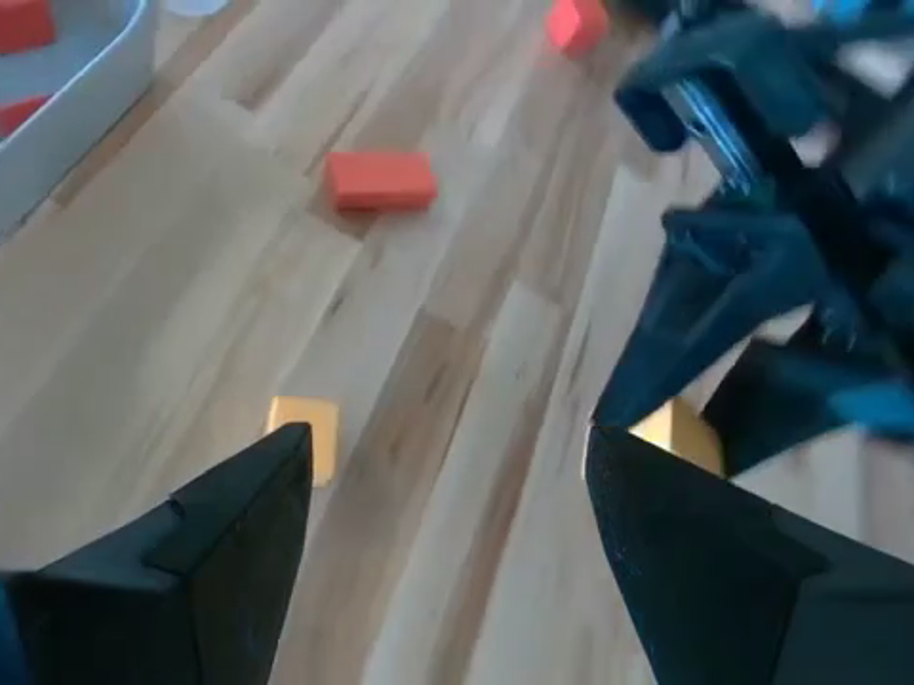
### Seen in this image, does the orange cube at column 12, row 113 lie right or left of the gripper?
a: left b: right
a

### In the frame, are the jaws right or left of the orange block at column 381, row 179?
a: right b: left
a

